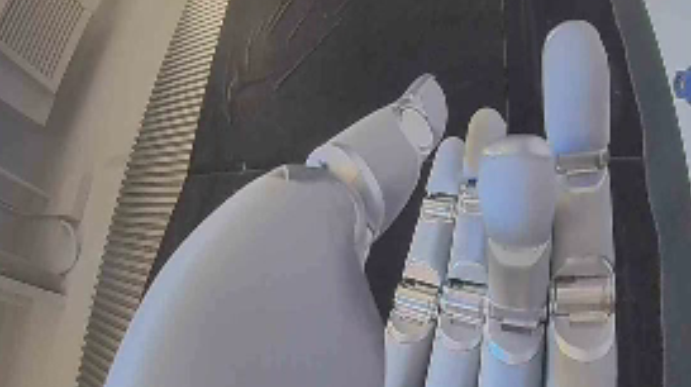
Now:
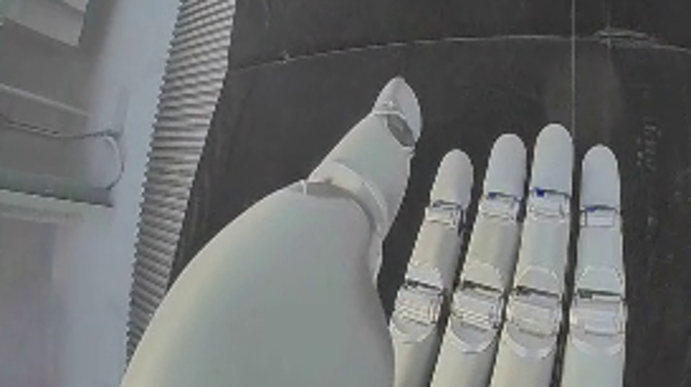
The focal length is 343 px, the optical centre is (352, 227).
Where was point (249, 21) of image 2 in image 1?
[210, 131]
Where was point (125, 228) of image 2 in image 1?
[75, 320]
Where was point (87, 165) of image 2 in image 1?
[43, 248]
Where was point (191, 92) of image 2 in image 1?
[151, 190]
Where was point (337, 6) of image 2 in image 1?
[293, 125]
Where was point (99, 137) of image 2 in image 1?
[58, 221]
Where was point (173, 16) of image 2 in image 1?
[139, 115]
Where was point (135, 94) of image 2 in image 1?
[96, 186]
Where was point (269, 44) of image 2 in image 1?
[228, 156]
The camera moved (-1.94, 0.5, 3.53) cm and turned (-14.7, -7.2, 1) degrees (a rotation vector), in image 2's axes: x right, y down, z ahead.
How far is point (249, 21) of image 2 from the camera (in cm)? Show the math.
In image 1: (210, 131)
Lens distortion: too large to triangulate
Estimated depth ~ 100.2 cm
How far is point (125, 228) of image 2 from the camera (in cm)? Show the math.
In image 1: (75, 320)
Lens distortion: too large to triangulate
Estimated depth ~ 126.2 cm
